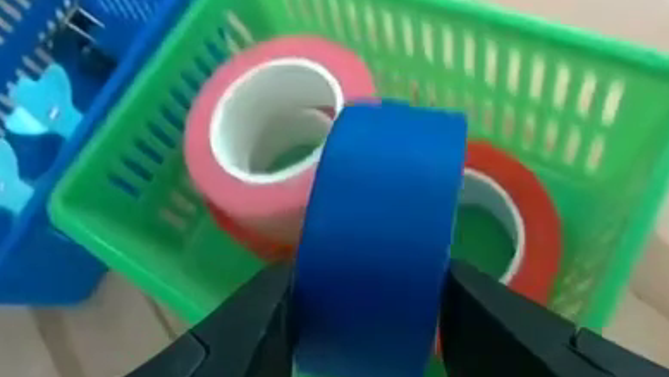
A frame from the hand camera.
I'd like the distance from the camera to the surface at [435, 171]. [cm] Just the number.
9.9

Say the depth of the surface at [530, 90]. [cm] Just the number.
15.8

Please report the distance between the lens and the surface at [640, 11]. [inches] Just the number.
8.1

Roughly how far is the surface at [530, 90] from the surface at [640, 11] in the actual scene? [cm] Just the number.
8.3

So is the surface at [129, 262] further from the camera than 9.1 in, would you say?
no

